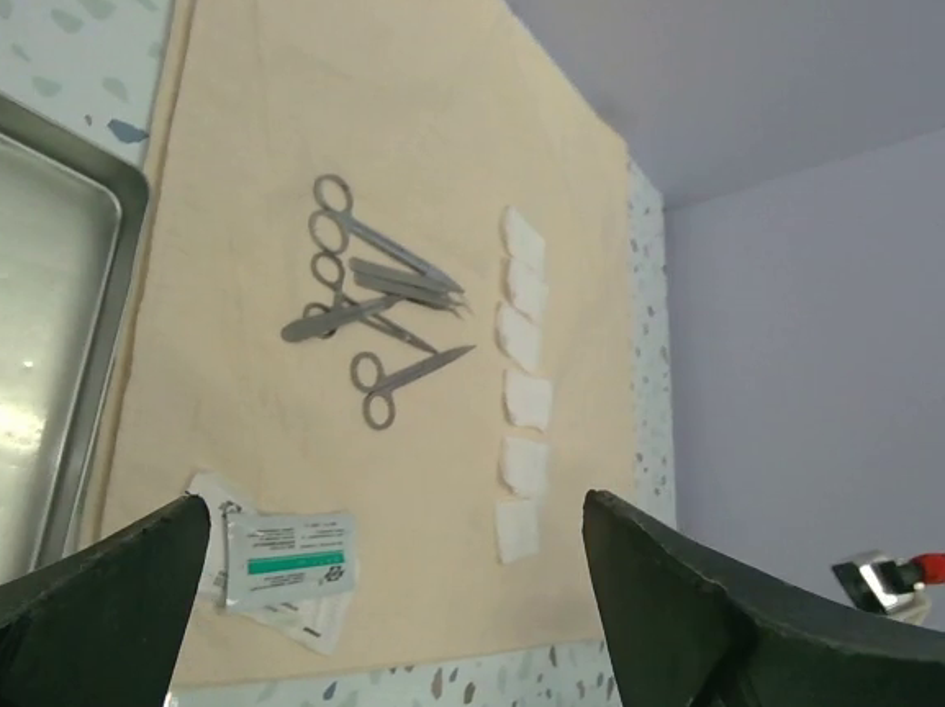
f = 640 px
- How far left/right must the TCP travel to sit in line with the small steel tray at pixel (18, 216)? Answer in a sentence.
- The side-to-side move that centers the gripper on the small steel tray at pixel (18, 216) is 16.9 centimetres to the left.
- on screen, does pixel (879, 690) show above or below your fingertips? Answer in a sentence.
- Pixel (879, 690) appears below the fingertips in the image.
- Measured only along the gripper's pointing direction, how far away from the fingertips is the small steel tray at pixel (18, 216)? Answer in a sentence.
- The forward distance from the fingertips along the gripper's pointing direction to the small steel tray at pixel (18, 216) is 16.0 centimetres.
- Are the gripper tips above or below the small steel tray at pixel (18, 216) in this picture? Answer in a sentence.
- In the picture, the gripper tips are below the small steel tray at pixel (18, 216).
